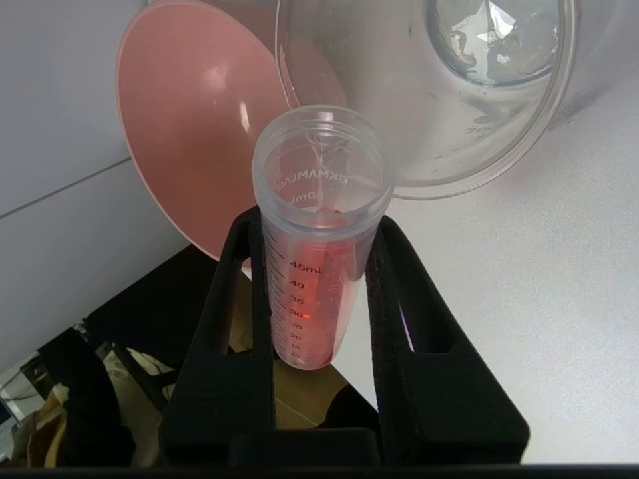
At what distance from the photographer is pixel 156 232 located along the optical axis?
2.038 ft

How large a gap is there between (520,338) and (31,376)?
244.7 cm

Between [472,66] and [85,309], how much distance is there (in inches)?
24.40

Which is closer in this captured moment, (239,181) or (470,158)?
(470,158)

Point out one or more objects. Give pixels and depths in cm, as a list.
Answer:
- container [423,100]: 22.7 cm

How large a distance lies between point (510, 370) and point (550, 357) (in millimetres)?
29

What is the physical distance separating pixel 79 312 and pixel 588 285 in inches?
24.62

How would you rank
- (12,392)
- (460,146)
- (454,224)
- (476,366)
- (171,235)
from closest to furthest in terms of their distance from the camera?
(476,366) → (460,146) → (454,224) → (171,235) → (12,392)

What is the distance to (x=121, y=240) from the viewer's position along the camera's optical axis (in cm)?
54.1

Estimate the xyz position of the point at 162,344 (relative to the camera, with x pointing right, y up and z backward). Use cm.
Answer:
(-37.5, -25.1, -99.6)

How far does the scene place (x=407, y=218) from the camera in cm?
26.9

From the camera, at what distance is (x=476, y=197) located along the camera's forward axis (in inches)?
9.37

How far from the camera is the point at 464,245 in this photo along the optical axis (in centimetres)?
25.7

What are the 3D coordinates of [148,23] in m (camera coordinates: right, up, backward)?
(-0.085, 0.108, -0.205)

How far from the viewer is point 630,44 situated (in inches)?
6.79

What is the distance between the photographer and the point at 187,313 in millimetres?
1059

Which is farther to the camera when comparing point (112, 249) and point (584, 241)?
point (112, 249)

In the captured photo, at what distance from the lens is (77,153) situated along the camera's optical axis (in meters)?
0.35
